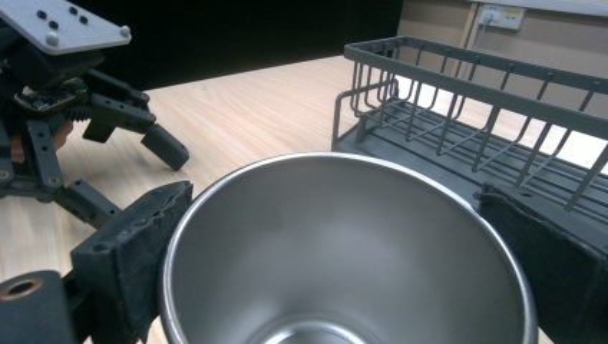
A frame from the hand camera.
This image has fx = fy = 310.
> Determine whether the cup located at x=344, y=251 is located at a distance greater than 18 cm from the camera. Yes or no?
no
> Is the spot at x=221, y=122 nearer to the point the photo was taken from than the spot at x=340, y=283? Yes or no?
no
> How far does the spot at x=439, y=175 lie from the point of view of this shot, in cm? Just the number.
24.9
